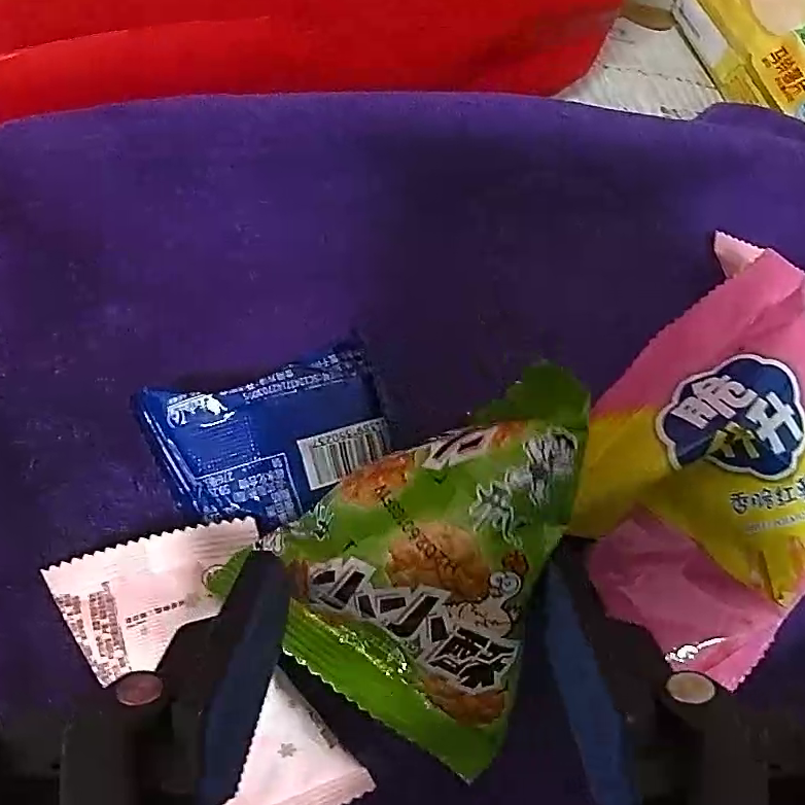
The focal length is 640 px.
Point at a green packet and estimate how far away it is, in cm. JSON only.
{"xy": [415, 566], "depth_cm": 11.5}
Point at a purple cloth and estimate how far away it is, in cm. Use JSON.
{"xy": [95, 255], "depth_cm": 15.0}
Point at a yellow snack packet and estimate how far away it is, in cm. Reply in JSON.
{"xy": [770, 46], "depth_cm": 23.7}
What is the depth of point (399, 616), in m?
0.118
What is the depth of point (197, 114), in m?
0.153
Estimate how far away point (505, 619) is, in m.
0.116
